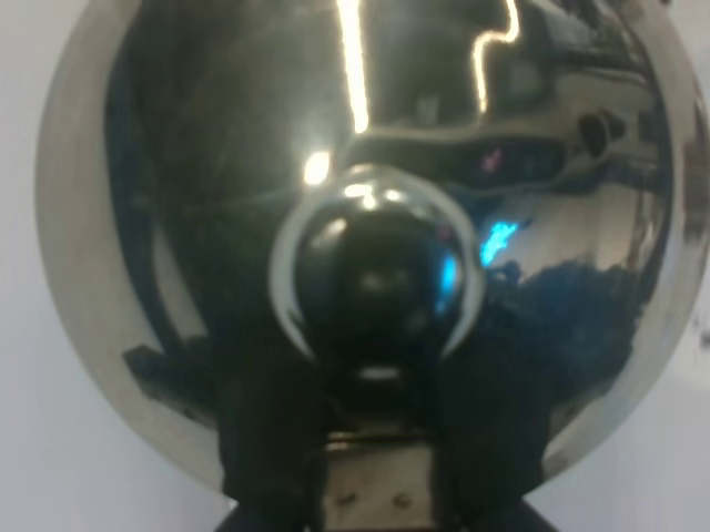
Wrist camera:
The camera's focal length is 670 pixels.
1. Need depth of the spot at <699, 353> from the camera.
8.1 inches.
